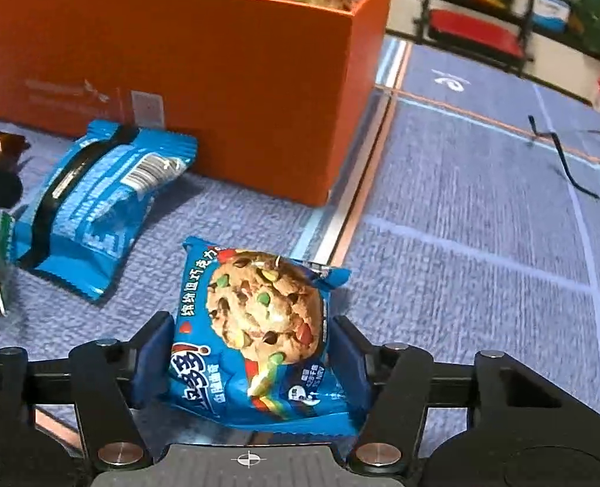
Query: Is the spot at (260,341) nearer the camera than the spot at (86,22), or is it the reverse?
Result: The spot at (260,341).
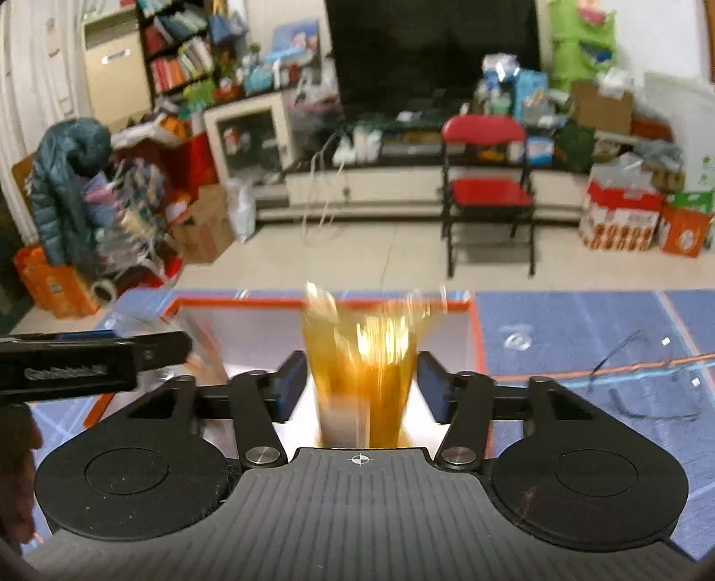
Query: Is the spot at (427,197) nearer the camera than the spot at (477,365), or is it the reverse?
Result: The spot at (477,365).
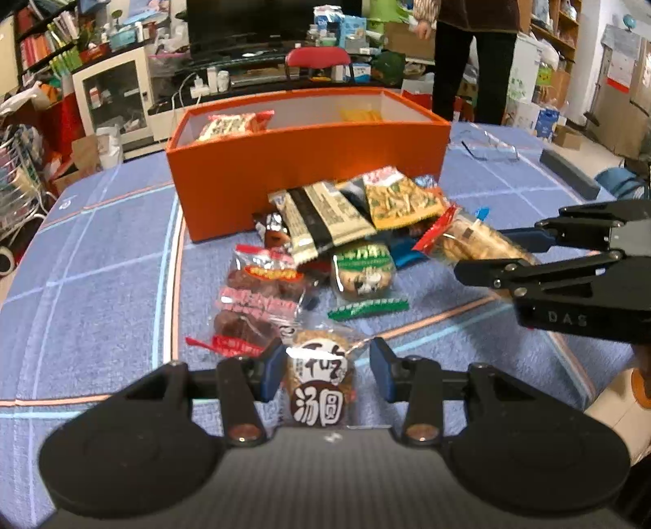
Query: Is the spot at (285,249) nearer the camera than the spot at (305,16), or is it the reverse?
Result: The spot at (285,249).
